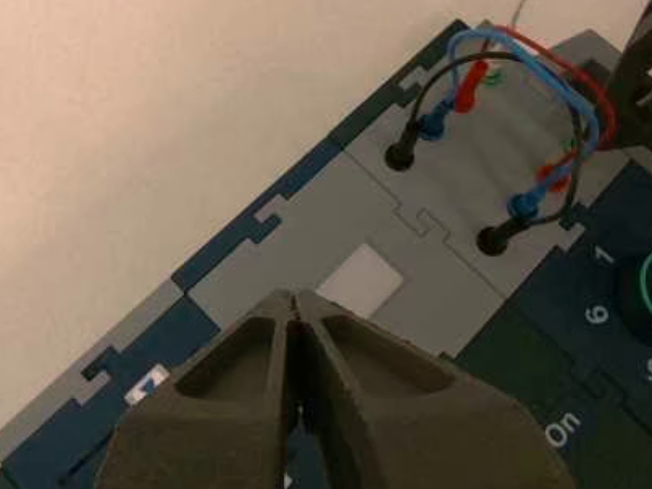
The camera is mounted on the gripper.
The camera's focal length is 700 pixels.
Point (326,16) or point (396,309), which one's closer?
point (396,309)
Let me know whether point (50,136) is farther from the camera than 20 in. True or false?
false
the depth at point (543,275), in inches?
13.1 in
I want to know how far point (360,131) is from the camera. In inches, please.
13.5 in
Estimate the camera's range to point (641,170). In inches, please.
14.1 in
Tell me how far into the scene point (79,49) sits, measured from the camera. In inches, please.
14.3 in
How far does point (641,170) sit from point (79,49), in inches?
11.6 in
